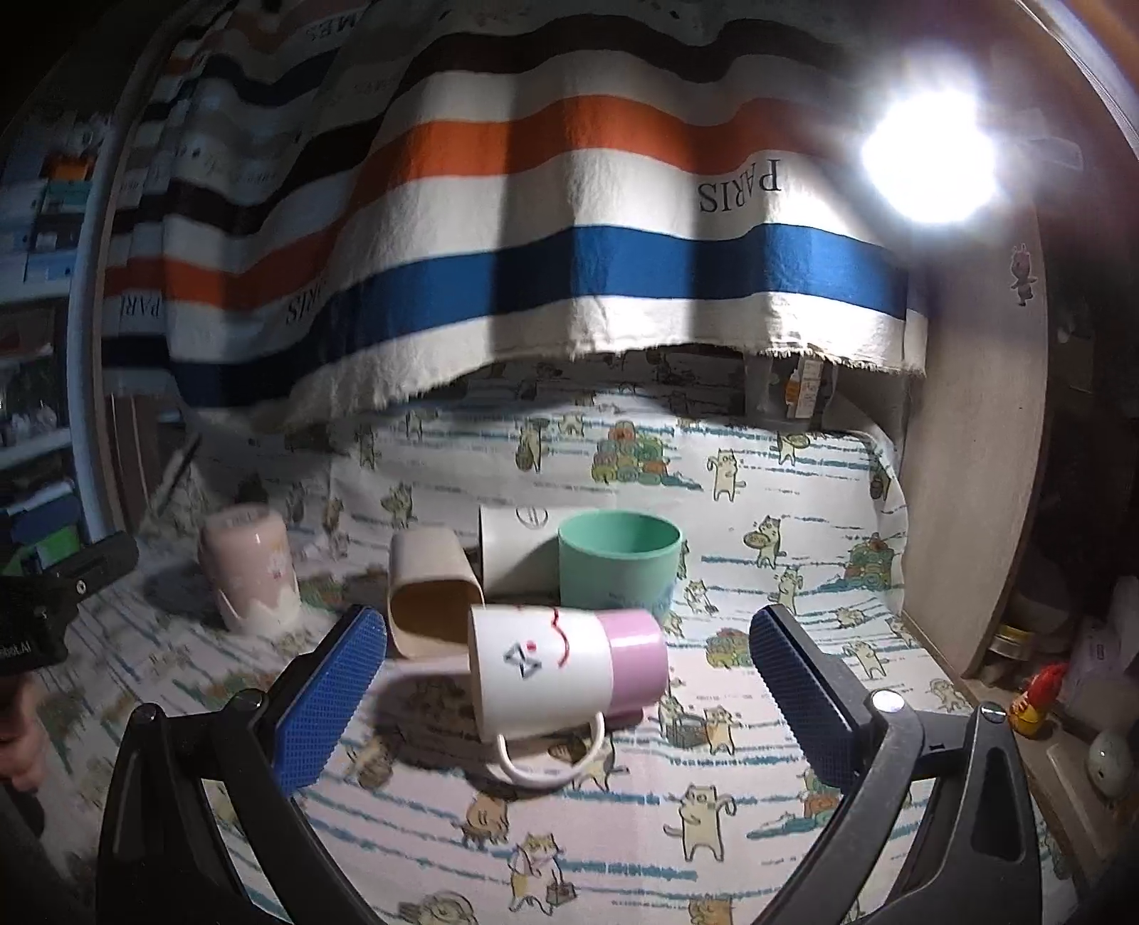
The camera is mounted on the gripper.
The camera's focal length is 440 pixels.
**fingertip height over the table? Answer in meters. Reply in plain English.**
The fingertips are 0.141 m off the table.

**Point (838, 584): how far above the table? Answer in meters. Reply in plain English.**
Measured up from the table, point (838, 584) is at 0.000 m.

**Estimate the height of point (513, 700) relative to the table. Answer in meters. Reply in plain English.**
Relative to the table, the height of point (513, 700) is 0.053 m.

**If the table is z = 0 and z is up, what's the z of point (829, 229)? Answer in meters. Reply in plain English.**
Relative to the table, the height of point (829, 229) is 0.352 m.

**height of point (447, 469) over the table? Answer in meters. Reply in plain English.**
Point (447, 469) is 0.091 m above the table.

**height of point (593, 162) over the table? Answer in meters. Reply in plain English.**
Point (593, 162) is 0.390 m above the table.

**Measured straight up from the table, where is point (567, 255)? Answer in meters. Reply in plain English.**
Point (567, 255) is 0.300 m above the table.

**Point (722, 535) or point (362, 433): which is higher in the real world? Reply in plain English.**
Of point (722, 535) and point (362, 433), point (362, 433) is higher.

